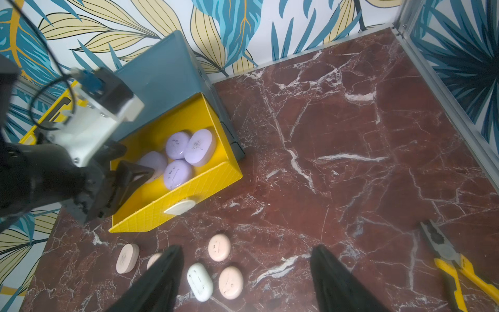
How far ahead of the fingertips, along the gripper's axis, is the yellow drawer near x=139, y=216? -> 11.2 cm
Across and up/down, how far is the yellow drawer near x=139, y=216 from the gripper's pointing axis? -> Left: 14.3 cm / down: 8.7 cm
